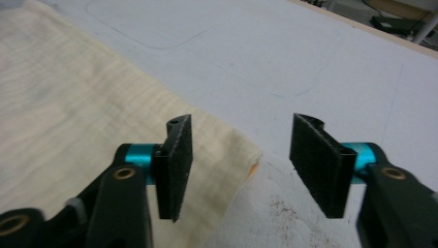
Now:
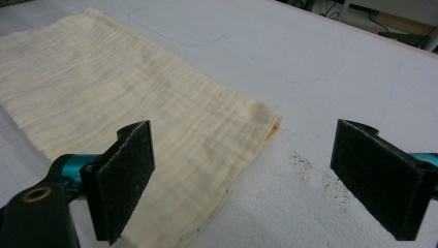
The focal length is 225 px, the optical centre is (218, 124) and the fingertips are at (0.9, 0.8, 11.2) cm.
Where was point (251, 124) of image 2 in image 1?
[223, 166]
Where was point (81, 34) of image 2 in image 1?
[17, 35]
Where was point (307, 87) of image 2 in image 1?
[295, 102]
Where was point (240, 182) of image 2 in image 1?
out of view
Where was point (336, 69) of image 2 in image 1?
[329, 77]
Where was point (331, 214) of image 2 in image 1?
out of view
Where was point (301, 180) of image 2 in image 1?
[283, 238]
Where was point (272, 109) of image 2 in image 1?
[249, 144]
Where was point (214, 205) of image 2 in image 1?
out of view
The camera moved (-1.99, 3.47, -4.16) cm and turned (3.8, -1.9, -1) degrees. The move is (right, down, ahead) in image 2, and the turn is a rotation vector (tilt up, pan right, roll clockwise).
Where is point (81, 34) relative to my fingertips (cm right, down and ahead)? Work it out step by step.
Same point in image 1: (17, 35)
Lens distortion: small
With the camera's turn undone = (17, 35) rotated by (-3.8, 1.9, 1) degrees = (36, 51)
Disparity in x = 36 − 81 = -45 px
Pixels from centre = 36 − 218 = -182 px
Depth = (focal length × move right − pixels from centre × move ahead) ÷ disparity = (225 × (-1.99) − (-182) × (-4.16)) ÷ (-45) = (-447.75 − 757.12) ÷ (-45) = -1204.87 ÷ (-45) = 26.8 cm
Right of the camera ≈ -16.6 cm
Down from the camera ≈ -10.8 cm
From the fingertips = (right, down, depth) − fingertips = (-16.6, -10.8, 26.8) − (0.9, 0.8, 11.2) = (-17.5, -11.6, 15.6) cm
Between the fingers? no
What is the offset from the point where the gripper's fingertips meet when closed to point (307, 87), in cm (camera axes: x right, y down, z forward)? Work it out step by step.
Same point in image 1: (295, 102)
Lens distortion: small
With the camera's turn undone = (295, 102) rotated by (-3.8, 1.9, 1) degrees = (303, 118)
Disparity in y = 118 − 87 = 31 px
Pixels from centre = 118 − 124 = -6 px
Depth = (focal length × move down − pixels from centre × move ahead) ÷ disparity = (225 × 3.47 − (-6) × (-4.16)) ÷ 31 = (780.75 − 24.96) ÷ 31 = 755.79 ÷ 31 = 24.4 cm
Right of the camera = (x − centre x) × depth ÷ focal length = (307 − 218) × 24.4 ÷ 225 = 9.7 cm
Down from the camera = (y − centre y) × depth ÷ focal length = (87 − 124) × 24.4 ÷ 225 = -4.0 cm
From the fingertips = (right, down, depth) − fingertips = (9.7, -4.0, 24.4) − (0.9, 0.8, 11.2) = (8.8, -4.8, 13.2) cm
Between the fingers? no
